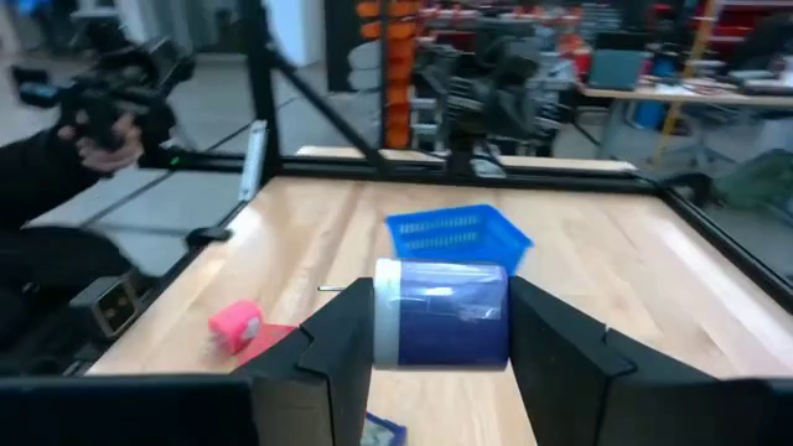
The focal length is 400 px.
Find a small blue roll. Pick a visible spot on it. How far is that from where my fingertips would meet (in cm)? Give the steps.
Where the fingertips would meet: pixel (437, 293), depth: about 10.9 cm
Small blue roll: pixel (441, 307), depth: about 9.4 cm
Forward = object depth - fingertip depth = 9.4 - 10.9 = -1.5 cm
Right of the fingertips: about 0.0 cm
Down from the fingertips: about 0.1 cm
Distance = sqrt(forward^2 + right^2 + down^2) = sqrt((-1.5)^2 + 0.0^2 + 0.1^2) = 1.5 cm
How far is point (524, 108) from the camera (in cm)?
52.0
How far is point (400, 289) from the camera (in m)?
0.096
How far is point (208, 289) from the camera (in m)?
0.474
